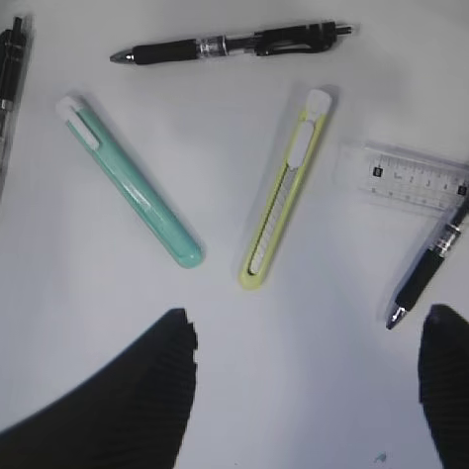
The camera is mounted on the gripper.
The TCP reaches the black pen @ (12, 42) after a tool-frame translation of 17.6 centimetres left, 4.8 centimetres up and 22.7 centimetres forward.
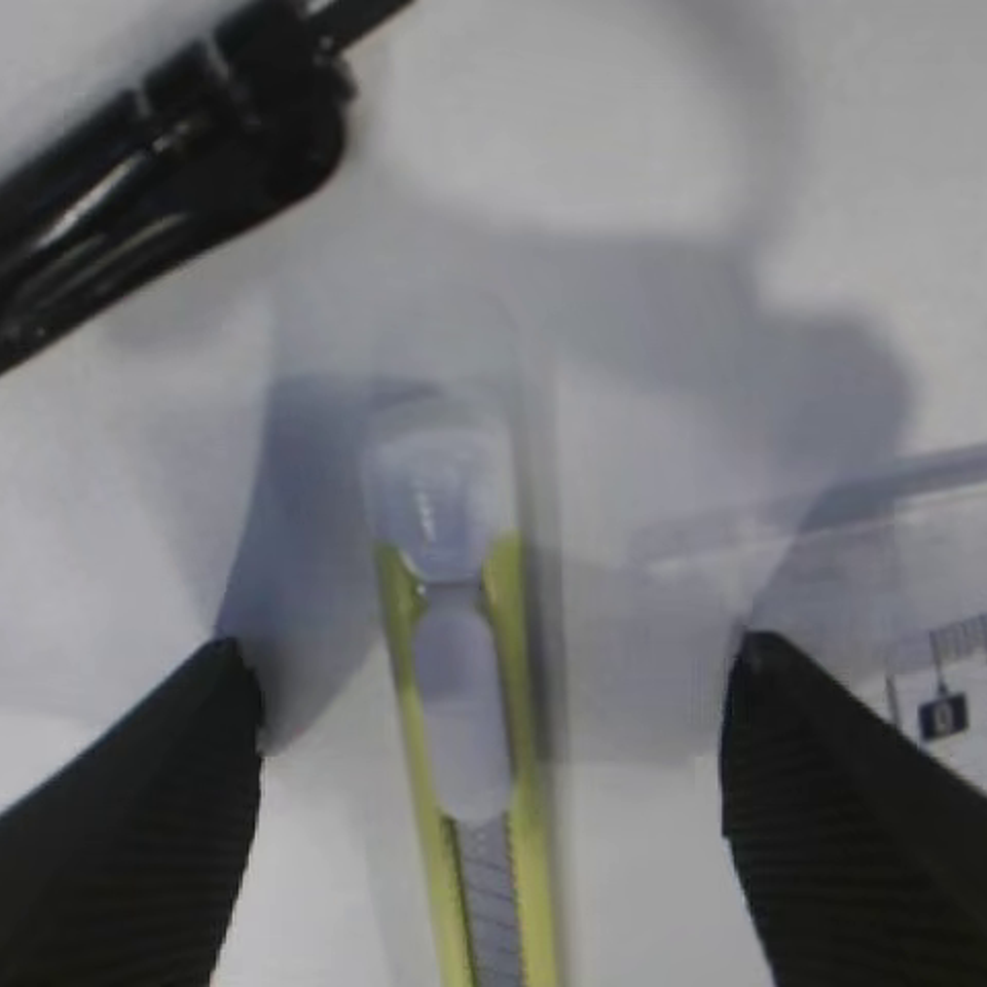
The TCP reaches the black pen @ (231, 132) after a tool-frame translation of 2.2 centimetres left, 6.2 centimetres up and 0.9 centimetres back.
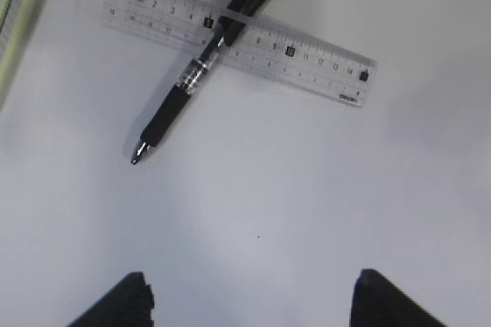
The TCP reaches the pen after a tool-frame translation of 0.9 centimetres left, 5.6 centimetres up and 16.6 centimetres forward.
